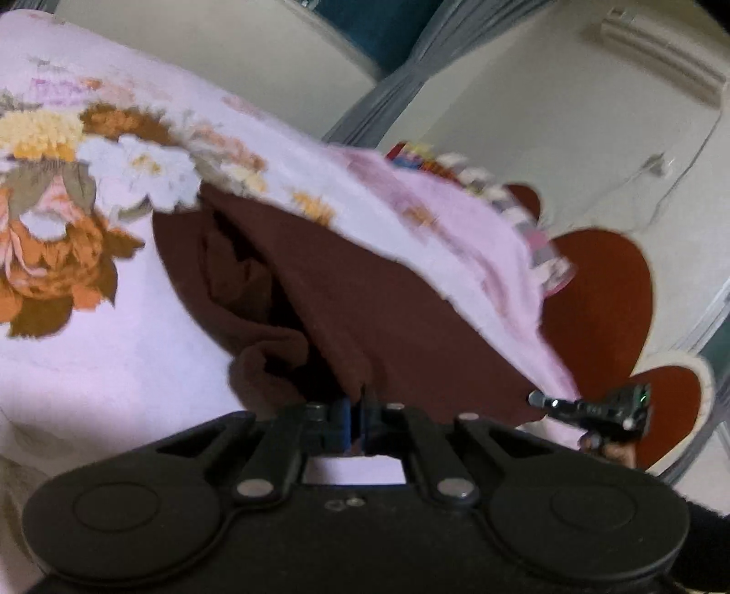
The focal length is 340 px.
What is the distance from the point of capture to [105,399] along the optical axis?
10.4 centimetres

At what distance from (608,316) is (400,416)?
131.1 cm

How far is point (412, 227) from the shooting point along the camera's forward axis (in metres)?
0.849

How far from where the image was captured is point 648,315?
0.909 meters

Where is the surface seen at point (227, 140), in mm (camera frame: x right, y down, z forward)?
(-188, -248, 426)

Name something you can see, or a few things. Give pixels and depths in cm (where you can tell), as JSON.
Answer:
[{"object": "pale pink floral sheet", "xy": [105, 347], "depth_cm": 12.0}, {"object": "dark brown garment", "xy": [365, 293], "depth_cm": 32.6}, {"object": "air conditioner", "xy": [662, 50]}]

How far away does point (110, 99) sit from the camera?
0.891ft

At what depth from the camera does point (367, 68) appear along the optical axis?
149.5 cm

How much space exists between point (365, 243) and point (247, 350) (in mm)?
363

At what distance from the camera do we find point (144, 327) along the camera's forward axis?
0.145 meters

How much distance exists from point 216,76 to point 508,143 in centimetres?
150.5

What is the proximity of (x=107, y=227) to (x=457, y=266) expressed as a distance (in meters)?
0.761

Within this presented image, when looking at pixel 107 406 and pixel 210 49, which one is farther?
pixel 210 49

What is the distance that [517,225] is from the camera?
0.965 m

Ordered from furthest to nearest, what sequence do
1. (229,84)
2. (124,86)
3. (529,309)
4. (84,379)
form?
(229,84) > (529,309) > (124,86) > (84,379)

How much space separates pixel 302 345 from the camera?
0.574 ft

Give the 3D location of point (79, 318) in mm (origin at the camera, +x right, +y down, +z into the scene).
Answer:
(-129, 4, 119)

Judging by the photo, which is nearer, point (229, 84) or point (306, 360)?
point (306, 360)
